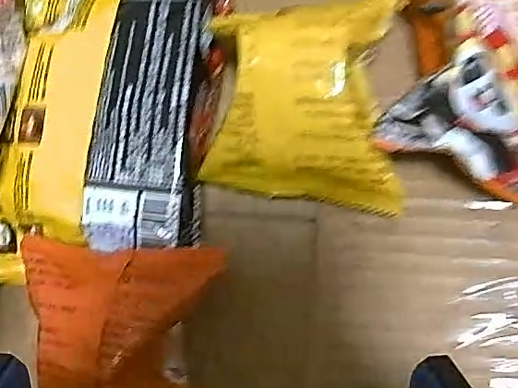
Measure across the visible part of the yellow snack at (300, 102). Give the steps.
Real size ≈ 7.3 cm
Edge pixels: (300, 196), (302, 7)
Apparent size = √((302 - 300)² + (196 - 7)²) = 189 px
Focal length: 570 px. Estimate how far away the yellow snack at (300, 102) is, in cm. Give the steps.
Distance = focal length × real size / apparent size = 570 × 7.3 / 189 = 22.0 cm
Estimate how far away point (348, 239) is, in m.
0.224
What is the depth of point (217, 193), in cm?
24.5
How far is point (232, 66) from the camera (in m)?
0.245
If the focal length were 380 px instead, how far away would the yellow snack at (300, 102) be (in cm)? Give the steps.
Distance = focal length × real size / apparent size = 380 × 7.3 / 189 = 14.7 cm
